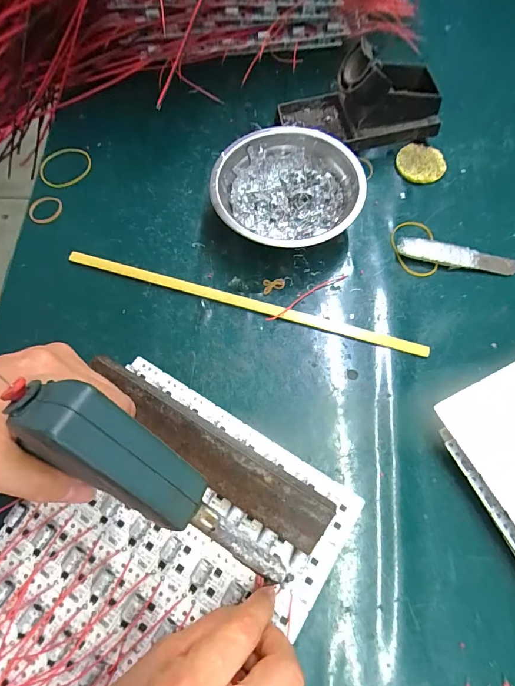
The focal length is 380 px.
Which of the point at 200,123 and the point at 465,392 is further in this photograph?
the point at 200,123

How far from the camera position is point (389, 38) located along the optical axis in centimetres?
46.4

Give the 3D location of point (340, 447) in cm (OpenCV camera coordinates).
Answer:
(6.2, 7.8, 28.1)

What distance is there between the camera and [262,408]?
0.959 feet

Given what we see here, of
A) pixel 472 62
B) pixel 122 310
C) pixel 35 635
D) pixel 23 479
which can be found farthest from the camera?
pixel 472 62

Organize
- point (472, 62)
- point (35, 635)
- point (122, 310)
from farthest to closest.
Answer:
point (472, 62) → point (122, 310) → point (35, 635)

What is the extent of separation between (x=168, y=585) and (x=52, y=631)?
7.6 cm

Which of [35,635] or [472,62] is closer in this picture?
[35,635]

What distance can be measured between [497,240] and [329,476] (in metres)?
0.264

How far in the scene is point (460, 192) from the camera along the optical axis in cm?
37.4

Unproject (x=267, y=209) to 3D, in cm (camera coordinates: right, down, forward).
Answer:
(0.9, -12.3, 35.7)

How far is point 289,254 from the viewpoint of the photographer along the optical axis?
1.125 feet

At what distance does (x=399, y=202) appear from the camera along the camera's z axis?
14.55 inches

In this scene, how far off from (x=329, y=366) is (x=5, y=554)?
0.875 feet

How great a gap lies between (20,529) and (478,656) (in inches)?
12.26

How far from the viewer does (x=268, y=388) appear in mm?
298

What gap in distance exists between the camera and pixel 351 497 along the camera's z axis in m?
0.267

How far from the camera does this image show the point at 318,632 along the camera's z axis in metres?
0.237

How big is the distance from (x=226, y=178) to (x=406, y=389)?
0.236 meters

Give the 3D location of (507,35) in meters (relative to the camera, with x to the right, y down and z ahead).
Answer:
(0.292, -0.360, 0.465)

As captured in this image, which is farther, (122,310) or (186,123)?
(186,123)

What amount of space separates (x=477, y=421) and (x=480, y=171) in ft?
0.870

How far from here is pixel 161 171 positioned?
388 mm
